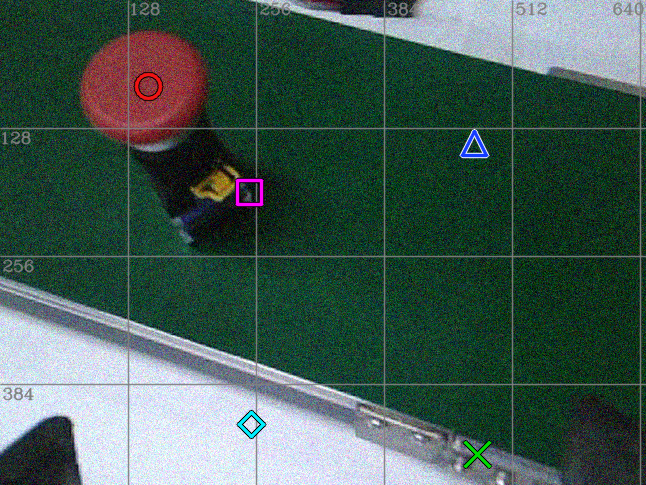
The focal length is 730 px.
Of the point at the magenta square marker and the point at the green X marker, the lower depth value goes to the point at the green X marker.
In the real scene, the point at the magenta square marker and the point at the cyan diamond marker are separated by 11 cm, point to point.
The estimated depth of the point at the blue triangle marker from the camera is 29 cm.
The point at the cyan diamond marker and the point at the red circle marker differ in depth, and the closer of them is the point at the red circle marker.
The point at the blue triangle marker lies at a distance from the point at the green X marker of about 12 cm.
